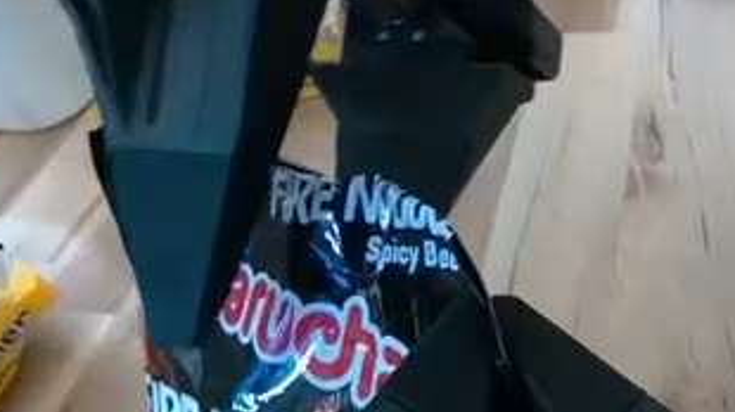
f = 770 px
From the look of it, pixel (695, 219) is 251mm from the camera.
The camera sees pixel (27, 1) at a depth of 358mm.
Pixel (695, 219) lies at a distance from pixel (216, 188) of about 186mm.
